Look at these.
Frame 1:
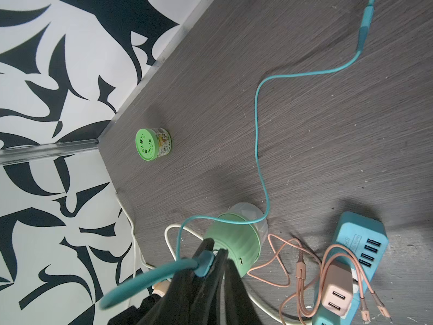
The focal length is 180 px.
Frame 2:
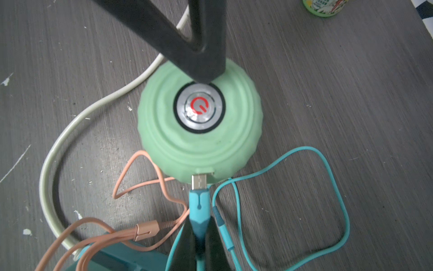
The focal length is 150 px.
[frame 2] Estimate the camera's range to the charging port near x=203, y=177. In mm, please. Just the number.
80
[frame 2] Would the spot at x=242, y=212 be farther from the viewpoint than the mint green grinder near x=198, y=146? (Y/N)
Y
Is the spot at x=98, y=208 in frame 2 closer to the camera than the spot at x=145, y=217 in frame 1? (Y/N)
Y
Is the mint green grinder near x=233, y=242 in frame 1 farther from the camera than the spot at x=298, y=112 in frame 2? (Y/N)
Y
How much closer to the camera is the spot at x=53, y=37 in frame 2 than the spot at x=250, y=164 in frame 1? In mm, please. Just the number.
116
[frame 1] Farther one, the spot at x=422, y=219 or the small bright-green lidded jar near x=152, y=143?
small bright-green lidded jar near x=152, y=143
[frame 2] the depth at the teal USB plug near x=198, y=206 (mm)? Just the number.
76
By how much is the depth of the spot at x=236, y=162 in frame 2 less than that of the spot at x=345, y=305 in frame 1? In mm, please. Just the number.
134
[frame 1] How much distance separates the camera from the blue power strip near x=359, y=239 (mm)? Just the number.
234
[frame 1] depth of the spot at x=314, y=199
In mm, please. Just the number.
285
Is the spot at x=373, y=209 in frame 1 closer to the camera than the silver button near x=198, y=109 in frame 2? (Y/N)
N
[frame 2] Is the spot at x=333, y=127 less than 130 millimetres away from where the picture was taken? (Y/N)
N
